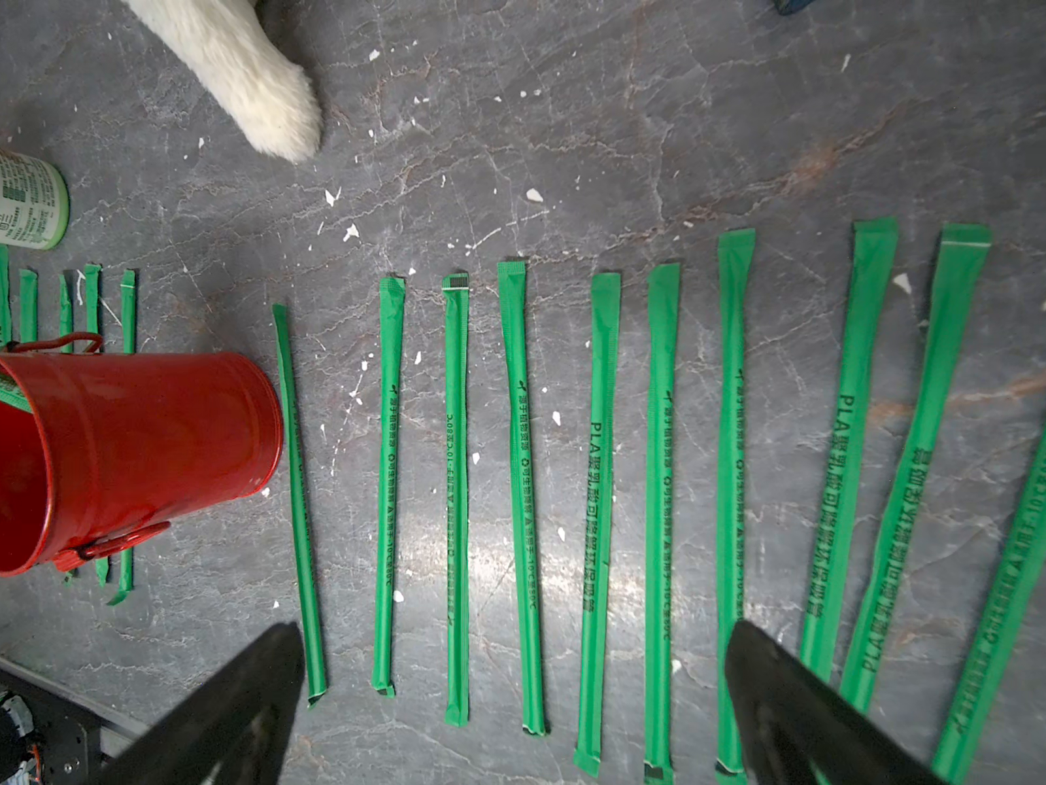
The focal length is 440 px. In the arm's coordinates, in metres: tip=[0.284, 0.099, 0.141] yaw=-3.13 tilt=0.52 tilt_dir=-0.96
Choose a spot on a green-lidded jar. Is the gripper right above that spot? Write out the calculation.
Green-lidded jar: pixel (5, 205)
Spot straight below the gripper: (604, 492)
Offset right in the picture: about -0.403 m
Offset up in the picture: about 0.161 m
Picture right, in the arm's axes = (cos(yaw), sin(yaw)) = (cos(-3.13), sin(-3.13)) = (-1.000, -0.012)
Picture up, in the arm's axes = (-sin(yaw), cos(yaw)) = (0.012, -1.000)
Move = offset right * picture right + offset up * picture up = -0.403 * (-1.000, -0.012) + 0.161 * (0.012, -1.000) = (0.405, -0.156) m
Goal = tip + move = (0.284, 0.099) + (0.405, -0.156) = (0.689, -0.057) m
Distance to move = sqrt(0.405^2 + (-0.156)^2) = 0.434 m
Lined up (within 0.02 m)? 0.434 >= 0.02, so no
